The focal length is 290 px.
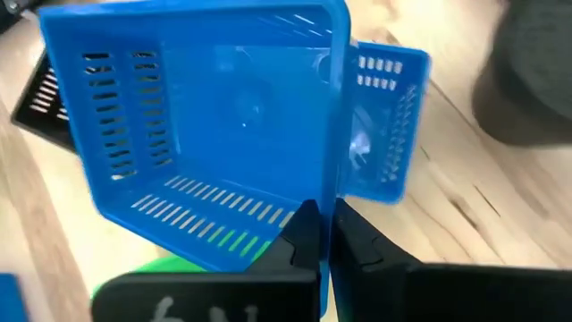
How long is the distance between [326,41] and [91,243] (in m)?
0.315

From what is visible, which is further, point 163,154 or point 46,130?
point 46,130

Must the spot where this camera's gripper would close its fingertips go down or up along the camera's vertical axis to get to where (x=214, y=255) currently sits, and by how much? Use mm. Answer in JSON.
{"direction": "down", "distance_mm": 26}

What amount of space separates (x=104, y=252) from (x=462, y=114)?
372mm

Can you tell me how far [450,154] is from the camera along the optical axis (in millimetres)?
247

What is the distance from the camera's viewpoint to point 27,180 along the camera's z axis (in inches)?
13.22

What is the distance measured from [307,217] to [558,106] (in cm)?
16.7

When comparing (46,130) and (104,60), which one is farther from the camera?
(46,130)

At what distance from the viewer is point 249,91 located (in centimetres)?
16.4

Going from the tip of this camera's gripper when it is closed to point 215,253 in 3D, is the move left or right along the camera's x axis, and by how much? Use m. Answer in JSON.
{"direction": "left", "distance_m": 0.046}

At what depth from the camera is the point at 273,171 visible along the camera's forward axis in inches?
6.84

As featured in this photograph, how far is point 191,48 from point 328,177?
5.14 inches

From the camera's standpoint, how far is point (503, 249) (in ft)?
0.737

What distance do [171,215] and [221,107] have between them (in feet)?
0.227

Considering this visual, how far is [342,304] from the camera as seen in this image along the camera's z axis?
7.8cm

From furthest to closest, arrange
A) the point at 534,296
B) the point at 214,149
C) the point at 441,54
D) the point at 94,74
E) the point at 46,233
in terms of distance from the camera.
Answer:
the point at 46,233, the point at 441,54, the point at 214,149, the point at 94,74, the point at 534,296

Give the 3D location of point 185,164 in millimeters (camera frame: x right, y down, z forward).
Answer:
(-71, 1, 201)

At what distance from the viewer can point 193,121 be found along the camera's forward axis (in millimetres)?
187

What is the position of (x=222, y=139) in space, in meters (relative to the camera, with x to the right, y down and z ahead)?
(-0.041, -0.014, 0.182)

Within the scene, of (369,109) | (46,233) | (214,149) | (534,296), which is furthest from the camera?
(46,233)

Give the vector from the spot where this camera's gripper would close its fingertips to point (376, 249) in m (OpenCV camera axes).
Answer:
(0.010, 0.002, -0.043)

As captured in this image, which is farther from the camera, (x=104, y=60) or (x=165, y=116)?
(x=165, y=116)

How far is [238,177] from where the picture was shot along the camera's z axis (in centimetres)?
18.7

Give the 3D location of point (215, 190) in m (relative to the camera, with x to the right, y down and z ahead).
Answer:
(-0.046, 0.018, 0.185)

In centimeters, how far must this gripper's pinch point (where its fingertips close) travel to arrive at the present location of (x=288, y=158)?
6.2

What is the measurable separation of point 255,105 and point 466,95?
0.199 metres

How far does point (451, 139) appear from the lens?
24.9cm
